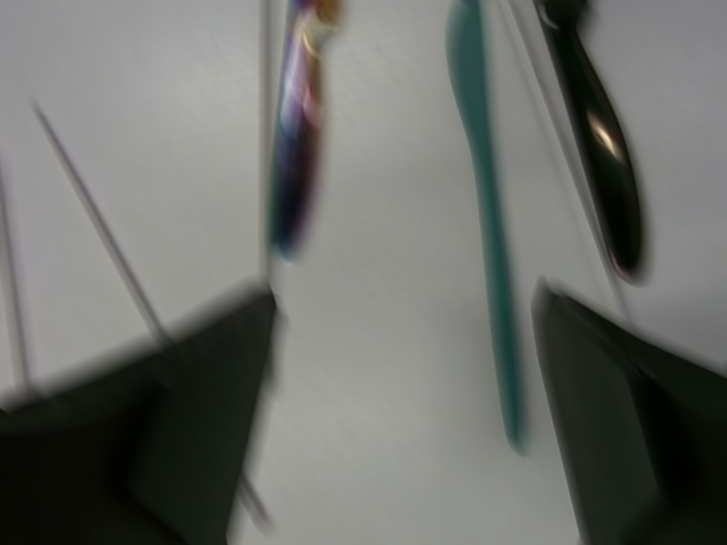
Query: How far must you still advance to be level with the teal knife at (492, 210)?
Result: approx. 7.1 cm
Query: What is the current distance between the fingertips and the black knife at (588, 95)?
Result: approx. 11.6 cm
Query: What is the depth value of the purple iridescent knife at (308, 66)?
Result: approx. 23.7 cm
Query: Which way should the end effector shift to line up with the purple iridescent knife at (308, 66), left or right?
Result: left
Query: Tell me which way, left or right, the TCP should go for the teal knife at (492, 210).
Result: right
